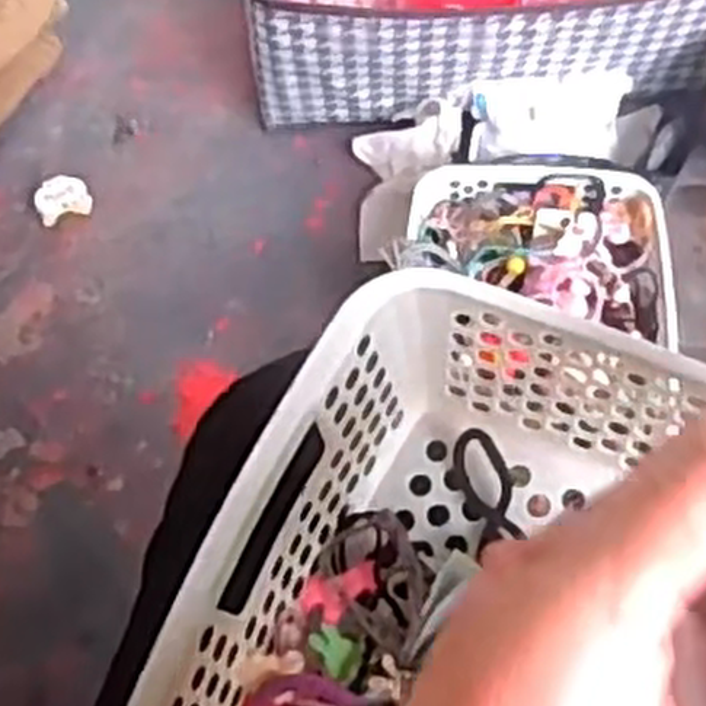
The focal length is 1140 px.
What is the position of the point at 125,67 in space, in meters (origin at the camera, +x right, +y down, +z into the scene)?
(-0.214, -0.269, 1.074)

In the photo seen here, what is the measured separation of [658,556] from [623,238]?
0.70 m

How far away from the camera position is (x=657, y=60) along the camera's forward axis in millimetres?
942

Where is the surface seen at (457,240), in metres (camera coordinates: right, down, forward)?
(0.080, -0.086, 0.869)

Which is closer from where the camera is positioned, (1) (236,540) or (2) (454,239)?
(1) (236,540)

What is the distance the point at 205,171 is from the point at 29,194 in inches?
6.27

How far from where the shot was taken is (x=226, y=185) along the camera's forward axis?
100.2 centimetres

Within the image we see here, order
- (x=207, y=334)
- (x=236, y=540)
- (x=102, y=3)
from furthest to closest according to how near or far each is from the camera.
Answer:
(x=102, y=3), (x=207, y=334), (x=236, y=540)

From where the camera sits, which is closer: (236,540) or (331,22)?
(236,540)

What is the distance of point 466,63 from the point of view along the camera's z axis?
2.990ft

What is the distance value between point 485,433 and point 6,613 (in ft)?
1.83

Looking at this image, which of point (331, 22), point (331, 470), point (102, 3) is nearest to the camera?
point (331, 470)

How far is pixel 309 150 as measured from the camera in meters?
1.03

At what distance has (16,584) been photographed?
2.909 feet

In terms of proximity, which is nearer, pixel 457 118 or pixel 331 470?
pixel 331 470

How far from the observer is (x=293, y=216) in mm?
997

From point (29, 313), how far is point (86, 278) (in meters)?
0.06

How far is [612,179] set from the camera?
885mm

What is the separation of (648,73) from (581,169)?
157 mm

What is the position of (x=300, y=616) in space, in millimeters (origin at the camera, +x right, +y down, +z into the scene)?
(-18, 94, 419)

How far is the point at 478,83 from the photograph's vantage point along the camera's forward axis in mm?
939

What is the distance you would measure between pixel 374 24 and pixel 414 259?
7.30 inches

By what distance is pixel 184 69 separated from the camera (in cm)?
107.6
